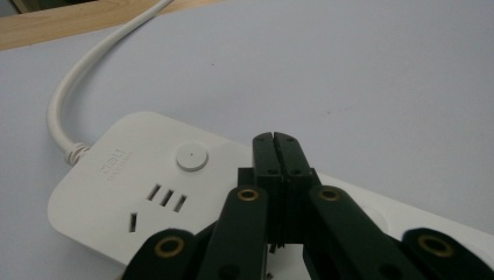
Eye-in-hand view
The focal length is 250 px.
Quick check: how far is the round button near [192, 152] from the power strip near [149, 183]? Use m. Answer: The vector from the round button near [192, 152] to the power strip near [149, 183] has a length of 0.023 meters.
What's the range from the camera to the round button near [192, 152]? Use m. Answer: In this image, the depth of the round button near [192, 152] is roughly 0.119 meters.
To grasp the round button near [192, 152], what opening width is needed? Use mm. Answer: To grasp the round button near [192, 152], the gripper must open about 14 millimeters.
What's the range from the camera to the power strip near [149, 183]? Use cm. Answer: Relative to the camera, the power strip near [149, 183] sits at a depth of 11.0 centimeters.
